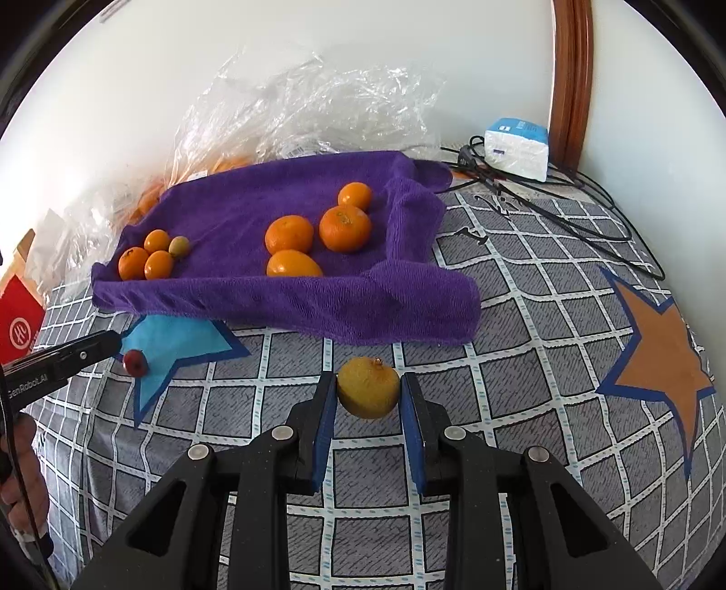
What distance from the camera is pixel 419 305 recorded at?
15.0 cm

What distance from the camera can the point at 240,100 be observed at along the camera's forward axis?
30.8 cm

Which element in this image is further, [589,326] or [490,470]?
[589,326]

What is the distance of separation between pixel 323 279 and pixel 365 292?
0.026 meters

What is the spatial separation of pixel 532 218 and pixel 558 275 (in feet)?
0.300

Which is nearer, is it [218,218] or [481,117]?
[218,218]

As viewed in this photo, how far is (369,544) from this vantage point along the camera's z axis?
0.097 m

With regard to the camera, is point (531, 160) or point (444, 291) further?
point (531, 160)

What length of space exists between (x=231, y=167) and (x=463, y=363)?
0.394m

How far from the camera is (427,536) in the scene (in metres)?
0.097

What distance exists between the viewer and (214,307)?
0.183m

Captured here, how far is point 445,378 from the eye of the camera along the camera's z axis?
149mm

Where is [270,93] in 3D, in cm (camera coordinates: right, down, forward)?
(-14.9, -32.7, 31.1)

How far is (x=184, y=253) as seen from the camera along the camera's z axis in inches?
9.56

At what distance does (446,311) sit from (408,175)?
0.544 ft

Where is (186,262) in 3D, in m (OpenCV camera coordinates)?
(-0.187, -0.048, 0.242)

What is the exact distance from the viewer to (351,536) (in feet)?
0.332

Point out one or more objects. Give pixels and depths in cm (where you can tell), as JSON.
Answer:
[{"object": "red box", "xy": [21, 318]}, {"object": "blue-white box", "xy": [517, 148], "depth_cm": 27.8}, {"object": "purple towel", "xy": [272, 204], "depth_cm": 28.7}, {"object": "yellow fruit", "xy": [369, 393], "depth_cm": 10.5}, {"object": "small red fruit", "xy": [135, 362], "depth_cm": 15.9}]
